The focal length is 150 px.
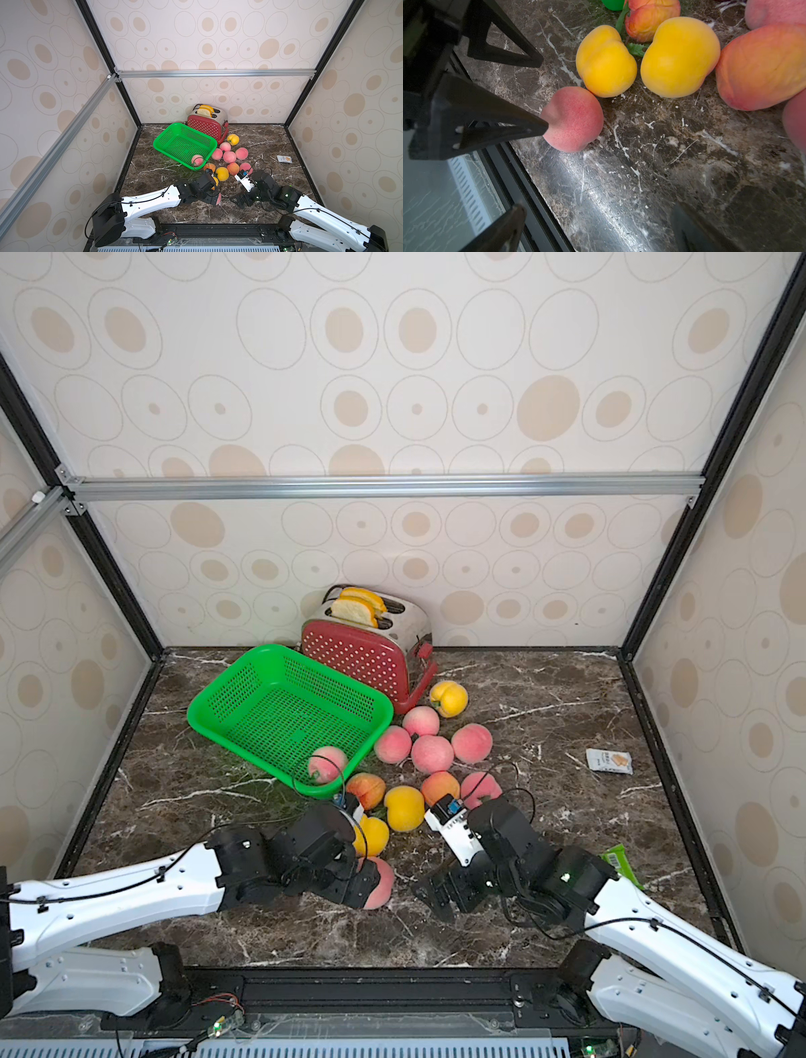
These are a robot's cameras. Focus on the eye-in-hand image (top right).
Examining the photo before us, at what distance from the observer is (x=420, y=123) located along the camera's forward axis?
8.2 centimetres

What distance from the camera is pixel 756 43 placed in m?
0.141

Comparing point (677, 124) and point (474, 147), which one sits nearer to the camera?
point (474, 147)

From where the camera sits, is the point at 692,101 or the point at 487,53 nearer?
the point at 487,53

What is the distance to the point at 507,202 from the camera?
253mm

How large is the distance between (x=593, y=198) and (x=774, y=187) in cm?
20.3

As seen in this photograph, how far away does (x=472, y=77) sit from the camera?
1.162ft

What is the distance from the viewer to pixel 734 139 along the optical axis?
0.186 m

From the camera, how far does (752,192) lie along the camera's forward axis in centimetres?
17.2

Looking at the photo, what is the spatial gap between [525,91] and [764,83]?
0.335 meters

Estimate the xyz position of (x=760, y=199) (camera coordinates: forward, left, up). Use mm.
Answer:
(169, -165, -72)

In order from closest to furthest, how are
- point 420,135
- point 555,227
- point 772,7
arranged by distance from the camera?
point 420,135 → point 772,7 → point 555,227

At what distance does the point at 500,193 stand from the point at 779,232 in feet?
1.205

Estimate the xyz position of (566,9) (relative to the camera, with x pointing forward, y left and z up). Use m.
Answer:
(0.311, 0.079, 0.225)

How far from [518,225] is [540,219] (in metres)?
0.174

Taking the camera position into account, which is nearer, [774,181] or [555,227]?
[774,181]

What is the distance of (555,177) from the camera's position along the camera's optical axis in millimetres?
240

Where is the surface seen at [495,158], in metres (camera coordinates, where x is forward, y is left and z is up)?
(0.279, 0.203, -0.056)

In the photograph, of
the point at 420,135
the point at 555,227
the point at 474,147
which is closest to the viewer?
the point at 420,135

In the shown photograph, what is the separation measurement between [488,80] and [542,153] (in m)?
0.223

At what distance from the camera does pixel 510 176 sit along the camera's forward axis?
263mm

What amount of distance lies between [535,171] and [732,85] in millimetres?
282

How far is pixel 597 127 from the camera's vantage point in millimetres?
193
